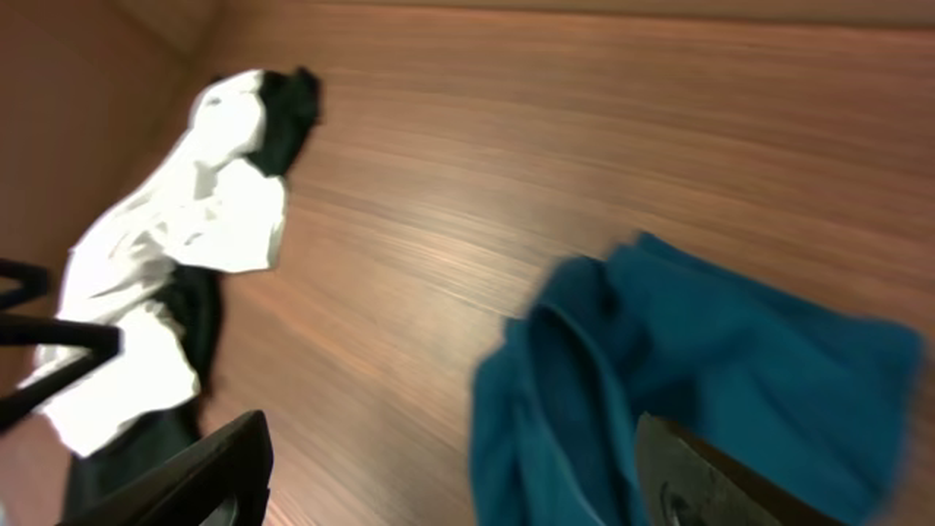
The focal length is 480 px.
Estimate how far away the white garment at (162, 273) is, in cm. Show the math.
Real span ≈ 44.0 cm
Endpoints: (63, 442), (262, 105)
Span in pixels = √((262 − 63)² + (442 − 105)²) = 391 px
Depth = focal length × real span ÷ span in pixels = 480 × 44.0 ÷ 391 = 54.0 cm
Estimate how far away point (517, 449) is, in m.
0.296
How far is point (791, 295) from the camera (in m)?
0.288
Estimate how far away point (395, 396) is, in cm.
39.4
